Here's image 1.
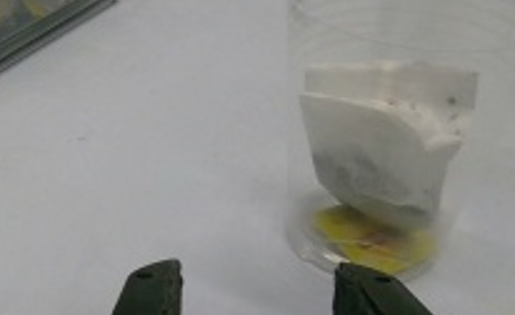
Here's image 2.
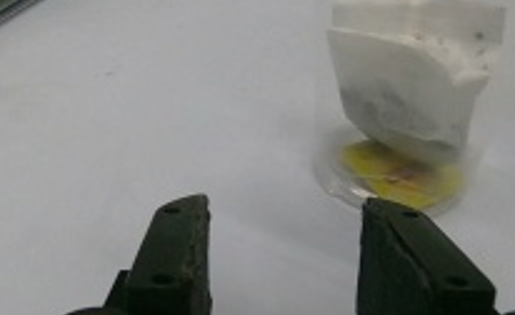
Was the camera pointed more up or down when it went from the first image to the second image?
Down.
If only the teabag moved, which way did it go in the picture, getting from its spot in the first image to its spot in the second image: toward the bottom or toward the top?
Toward the top.
